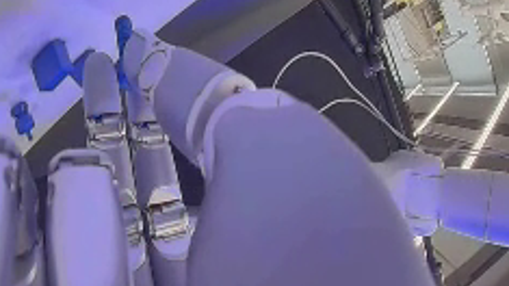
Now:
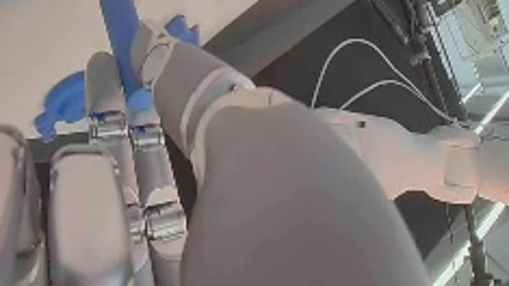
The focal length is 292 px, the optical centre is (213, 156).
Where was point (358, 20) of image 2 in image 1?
[311, 30]
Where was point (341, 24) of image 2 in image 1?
[290, 33]
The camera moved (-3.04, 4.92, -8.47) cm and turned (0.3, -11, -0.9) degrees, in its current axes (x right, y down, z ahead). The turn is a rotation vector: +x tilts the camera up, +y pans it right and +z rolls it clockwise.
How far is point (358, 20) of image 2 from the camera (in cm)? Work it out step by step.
Same point in image 1: (311, 30)
Lens distortion: too large to triangulate
Depth ~ 66.8 cm
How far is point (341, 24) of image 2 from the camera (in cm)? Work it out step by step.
Same point in image 1: (290, 33)
Lens distortion: too large to triangulate
Depth ~ 67.5 cm
